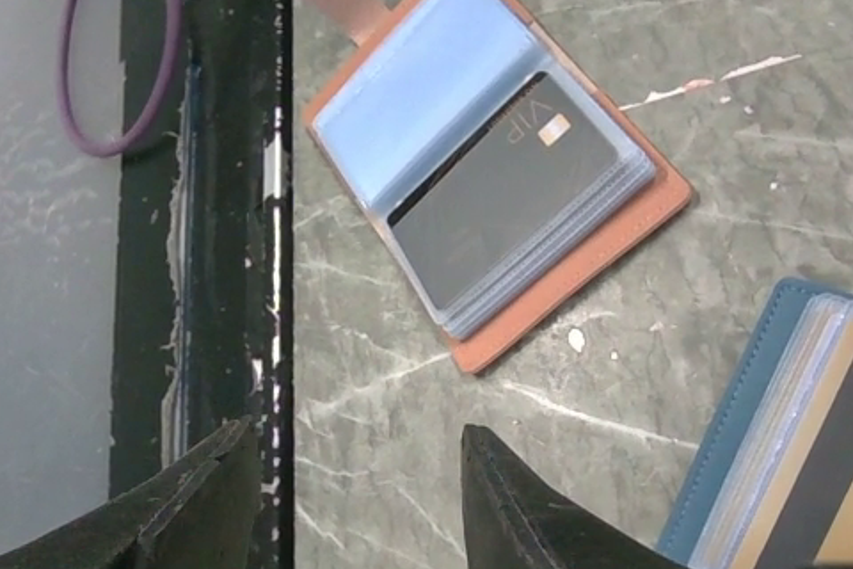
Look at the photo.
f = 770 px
Q1. Suppose you drive the end effector forward by 9 centimeters. Would you still come up short of the dark grey credit card? (yes/no)
A1. Yes.

Q2. sideways offset the dark grey credit card vs gripper
Use cm. Tell me briefly.
A2. 6 centimeters right, roughly.

